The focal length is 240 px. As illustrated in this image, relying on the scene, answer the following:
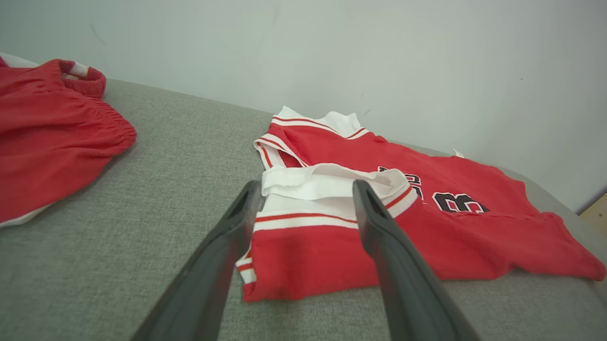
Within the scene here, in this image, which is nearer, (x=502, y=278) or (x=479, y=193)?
(x=502, y=278)

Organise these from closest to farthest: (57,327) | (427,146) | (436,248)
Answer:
(57,327) → (436,248) → (427,146)

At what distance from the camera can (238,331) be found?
11.9 cm

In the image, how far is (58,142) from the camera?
0.477 ft

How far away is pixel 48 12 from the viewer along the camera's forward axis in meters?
0.35

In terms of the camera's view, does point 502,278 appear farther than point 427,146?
No

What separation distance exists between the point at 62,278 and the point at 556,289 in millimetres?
394

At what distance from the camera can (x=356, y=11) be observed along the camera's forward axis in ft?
1.43

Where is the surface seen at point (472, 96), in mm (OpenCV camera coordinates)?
(434, -191, 585)

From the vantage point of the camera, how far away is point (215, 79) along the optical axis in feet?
1.52

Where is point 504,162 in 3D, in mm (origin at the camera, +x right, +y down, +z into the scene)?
(655, -25, 743)

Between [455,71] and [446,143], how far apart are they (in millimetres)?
204

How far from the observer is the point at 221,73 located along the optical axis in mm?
457

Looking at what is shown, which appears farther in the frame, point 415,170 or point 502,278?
point 415,170

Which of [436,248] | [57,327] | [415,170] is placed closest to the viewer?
[57,327]

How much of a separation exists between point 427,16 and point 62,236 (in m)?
0.62

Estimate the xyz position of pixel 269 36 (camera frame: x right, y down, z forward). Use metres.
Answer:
(-0.064, -0.257, 0.435)

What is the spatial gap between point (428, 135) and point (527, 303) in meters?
0.51

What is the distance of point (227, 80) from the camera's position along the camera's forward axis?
0.47 m

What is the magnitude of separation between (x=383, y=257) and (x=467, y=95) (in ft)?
2.23

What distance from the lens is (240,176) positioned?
0.20 metres

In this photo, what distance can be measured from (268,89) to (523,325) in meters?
0.50

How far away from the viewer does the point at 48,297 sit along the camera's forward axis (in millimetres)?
103
